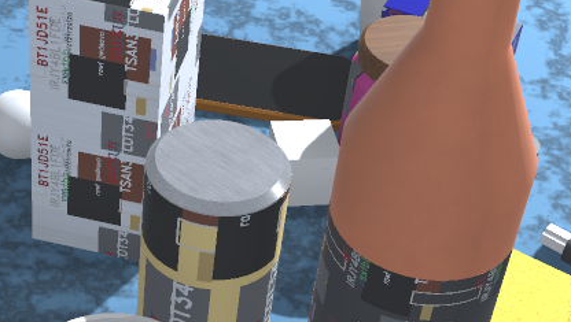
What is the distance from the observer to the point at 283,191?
59.1 cm

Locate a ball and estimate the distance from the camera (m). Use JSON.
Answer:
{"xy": [10, 124], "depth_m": 0.744}

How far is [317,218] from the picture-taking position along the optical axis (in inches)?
29.92

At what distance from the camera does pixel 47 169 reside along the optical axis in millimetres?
687

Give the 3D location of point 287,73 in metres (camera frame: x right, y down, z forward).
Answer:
(0.001, -0.056, 0.852)

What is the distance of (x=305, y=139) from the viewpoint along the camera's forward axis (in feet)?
2.488

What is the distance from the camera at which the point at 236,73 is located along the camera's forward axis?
2.777 ft

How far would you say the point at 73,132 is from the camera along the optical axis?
66.8 centimetres

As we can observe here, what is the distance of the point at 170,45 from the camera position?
2.122 ft

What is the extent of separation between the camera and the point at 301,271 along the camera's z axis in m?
0.724
